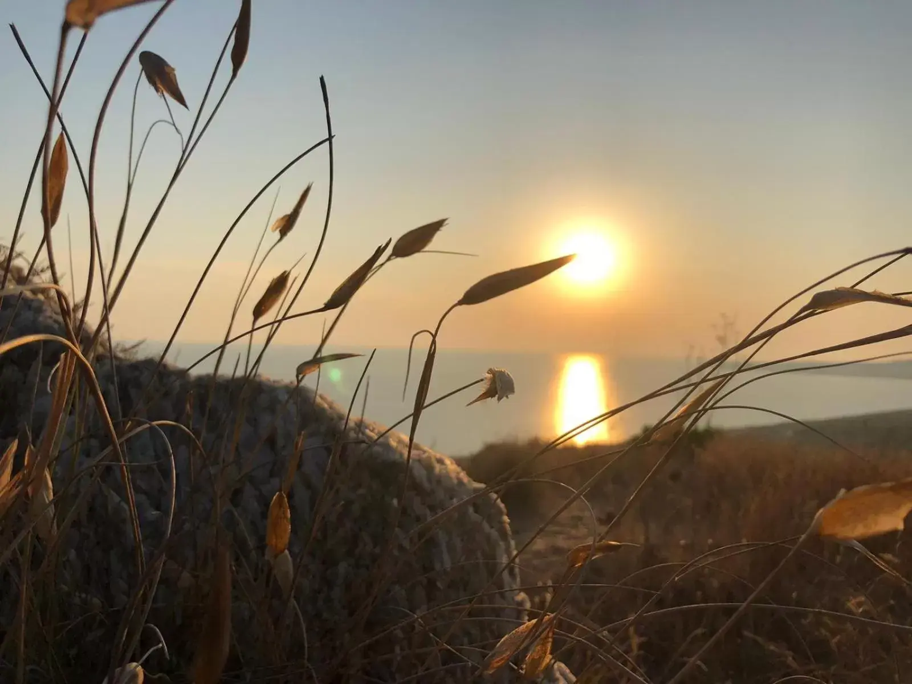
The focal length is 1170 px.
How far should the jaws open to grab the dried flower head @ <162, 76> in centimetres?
1.1
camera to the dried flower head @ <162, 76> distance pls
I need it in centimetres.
44.0
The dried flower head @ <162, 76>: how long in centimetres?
2.7
